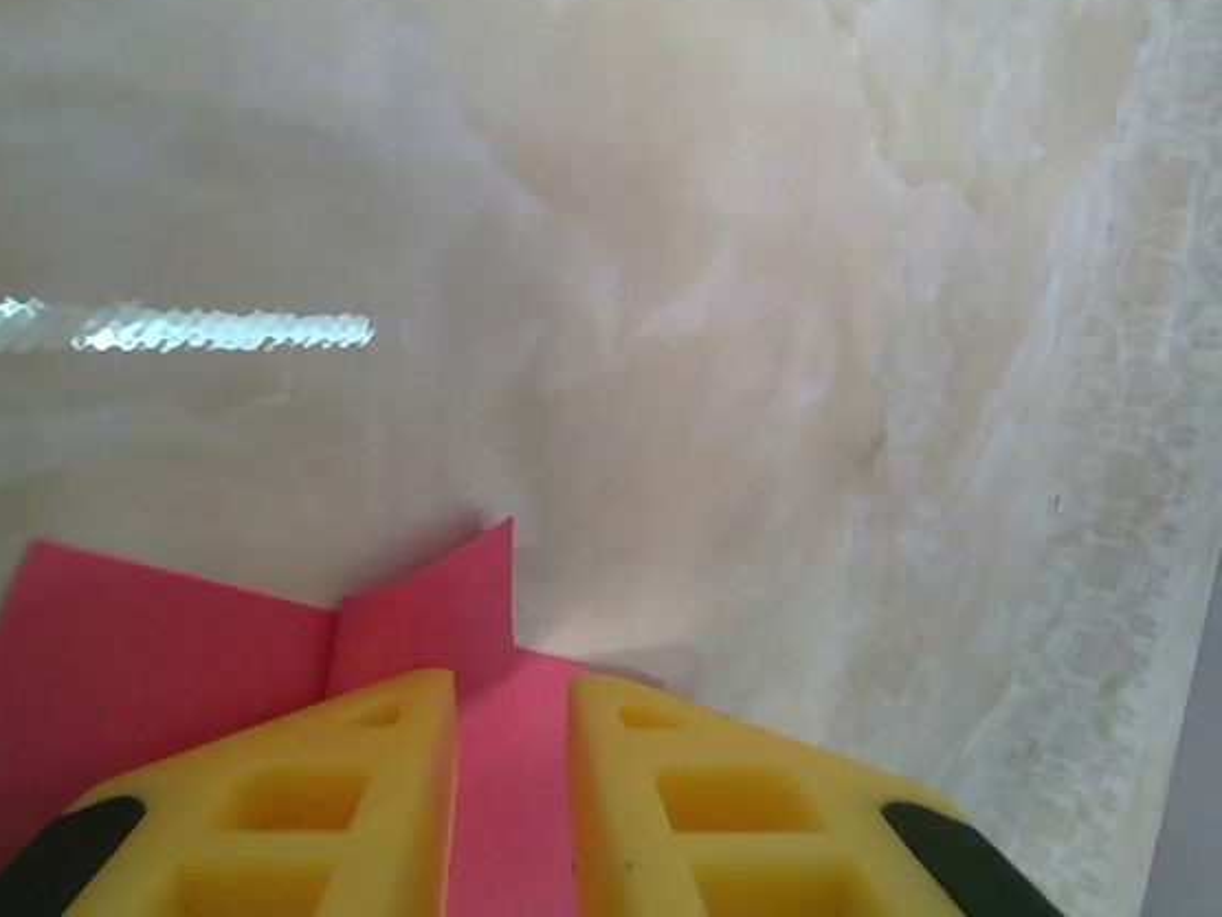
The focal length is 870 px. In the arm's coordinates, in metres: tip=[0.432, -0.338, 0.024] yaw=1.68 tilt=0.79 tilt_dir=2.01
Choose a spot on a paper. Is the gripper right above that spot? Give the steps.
Paper: pixel (115, 665)
Going straight down, the gripper lands at: (478, 692)
Offset right in the image ~ -0.037 m
Offset up in the image ~ 0.017 m
Image right, in the arm's axes = (cos(yaw), sin(yaw)) = (cos(1.68), sin(1.68)) = (-0.109, 0.994)
Image up, in the arm's axes = (-sin(yaw), cos(yaw)) = (-0.994, -0.109)
Move = offset right * image right + offset up * image up = -0.037 * (-0.109, 0.994) + 0.017 * (-0.994, -0.109) = (-0.013, -0.039) m
Goal = tip + move = (0.432, -0.338) + (-0.013, -0.039) = (0.419, -0.377) m
Distance to move = sqrt((-0.013)**2 + (-0.039)**2) = 0.041 m
Lined up (within 0.02 m)? 0.041 >= 0.02, so no
